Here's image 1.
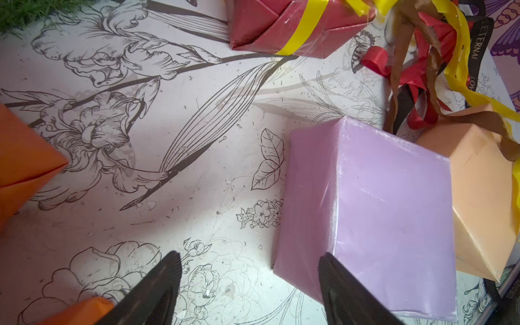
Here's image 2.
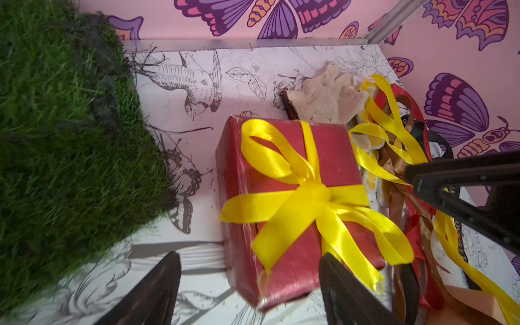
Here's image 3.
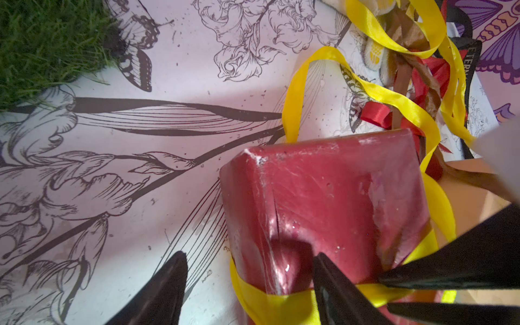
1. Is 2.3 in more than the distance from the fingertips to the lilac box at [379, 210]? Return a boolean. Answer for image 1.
false
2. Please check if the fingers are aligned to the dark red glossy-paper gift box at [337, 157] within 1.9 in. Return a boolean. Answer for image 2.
false
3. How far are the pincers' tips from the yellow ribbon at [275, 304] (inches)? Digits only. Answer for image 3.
0.8
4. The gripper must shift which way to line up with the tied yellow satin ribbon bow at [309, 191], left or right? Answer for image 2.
right
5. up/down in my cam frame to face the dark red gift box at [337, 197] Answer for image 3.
up
